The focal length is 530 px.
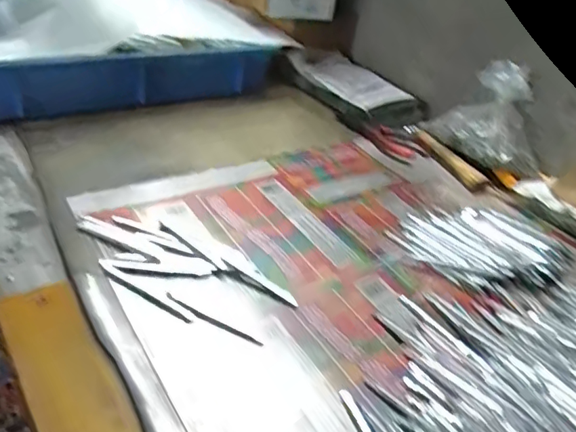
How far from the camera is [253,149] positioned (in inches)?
26.30

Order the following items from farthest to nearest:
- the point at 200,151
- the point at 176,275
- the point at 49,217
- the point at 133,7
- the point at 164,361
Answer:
the point at 133,7 > the point at 200,151 > the point at 49,217 > the point at 176,275 > the point at 164,361

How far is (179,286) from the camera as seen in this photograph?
43.9 cm

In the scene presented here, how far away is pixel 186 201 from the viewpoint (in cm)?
54.0

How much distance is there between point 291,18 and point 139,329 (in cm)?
58.2

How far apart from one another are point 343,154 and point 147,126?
0.250 metres

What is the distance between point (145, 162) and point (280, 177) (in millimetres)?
156

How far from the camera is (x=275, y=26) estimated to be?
80.9cm

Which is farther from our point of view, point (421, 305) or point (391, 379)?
point (421, 305)

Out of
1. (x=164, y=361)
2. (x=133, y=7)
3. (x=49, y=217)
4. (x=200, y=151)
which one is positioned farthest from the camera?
(x=133, y=7)

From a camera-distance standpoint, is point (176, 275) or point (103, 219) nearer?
point (176, 275)

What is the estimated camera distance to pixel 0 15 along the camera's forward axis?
77.0cm

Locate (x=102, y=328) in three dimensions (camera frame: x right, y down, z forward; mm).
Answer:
(-139, 84, 395)

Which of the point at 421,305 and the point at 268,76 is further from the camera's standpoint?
the point at 268,76

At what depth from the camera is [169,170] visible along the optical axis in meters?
0.614

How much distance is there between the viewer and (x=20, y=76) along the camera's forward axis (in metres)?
0.600

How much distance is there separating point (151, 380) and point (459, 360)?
0.227 m

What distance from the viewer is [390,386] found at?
15.11 inches

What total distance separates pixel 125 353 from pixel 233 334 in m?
0.082

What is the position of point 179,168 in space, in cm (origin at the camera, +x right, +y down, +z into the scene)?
(-12.7, -5.5, 61.8)

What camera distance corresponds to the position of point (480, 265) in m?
0.505

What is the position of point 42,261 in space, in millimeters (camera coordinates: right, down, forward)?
(-211, 39, 452)

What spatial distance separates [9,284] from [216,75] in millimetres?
420
